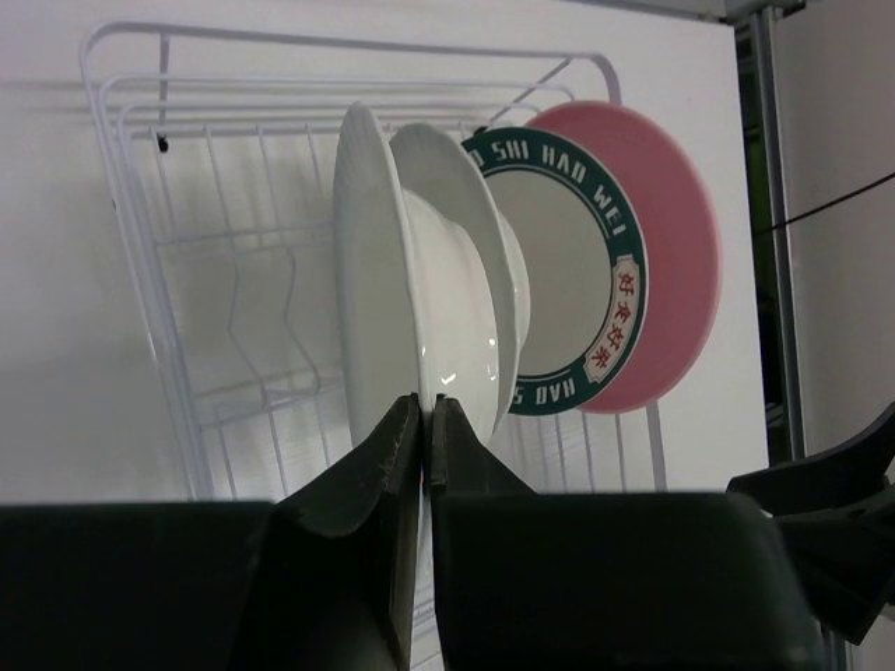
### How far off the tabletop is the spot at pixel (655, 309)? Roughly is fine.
approximately 17 centimetres

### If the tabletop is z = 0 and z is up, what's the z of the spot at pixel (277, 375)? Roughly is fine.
approximately 0 centimetres

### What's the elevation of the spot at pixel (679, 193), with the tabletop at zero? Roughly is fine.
approximately 18 centimetres

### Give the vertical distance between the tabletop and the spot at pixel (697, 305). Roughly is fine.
approximately 19 centimetres

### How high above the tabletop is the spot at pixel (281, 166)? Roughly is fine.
approximately 0 centimetres

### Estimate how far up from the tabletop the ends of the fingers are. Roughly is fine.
approximately 24 centimetres

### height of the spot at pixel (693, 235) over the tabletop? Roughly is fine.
approximately 19 centimetres

